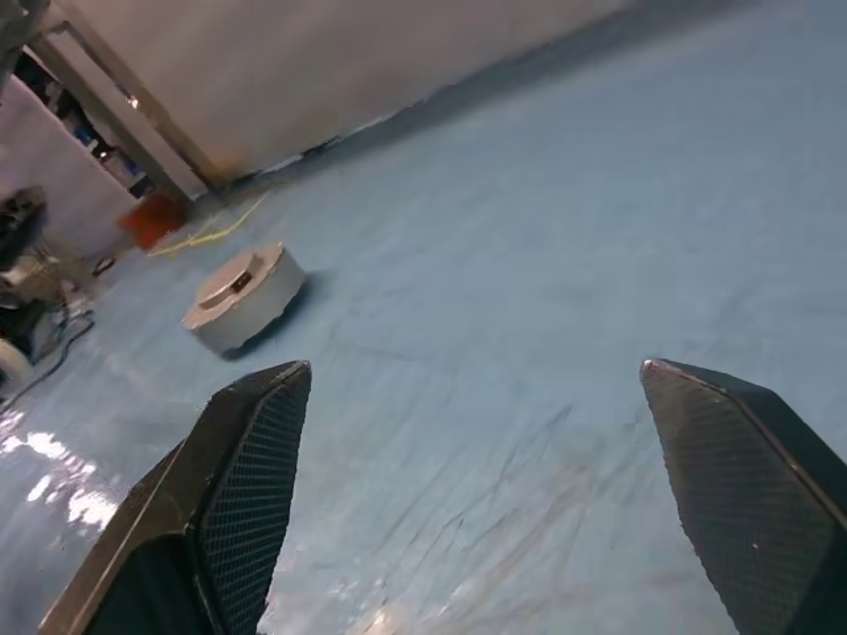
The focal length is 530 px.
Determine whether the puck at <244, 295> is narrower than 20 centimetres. Yes.
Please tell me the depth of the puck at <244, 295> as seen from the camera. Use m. 0.338 metres.
